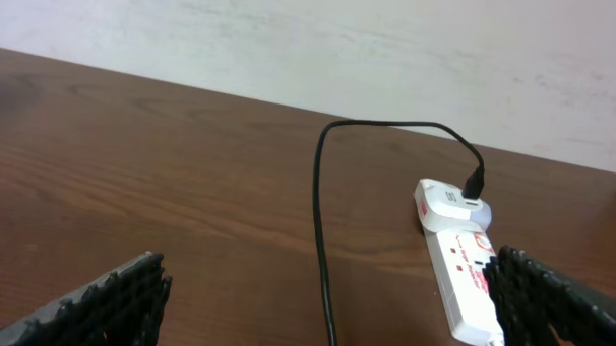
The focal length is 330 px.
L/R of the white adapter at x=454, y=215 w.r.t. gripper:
Right.
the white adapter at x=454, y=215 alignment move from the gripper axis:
13.5 cm right, 11.6 cm down.
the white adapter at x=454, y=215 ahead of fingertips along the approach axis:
20.9 cm.
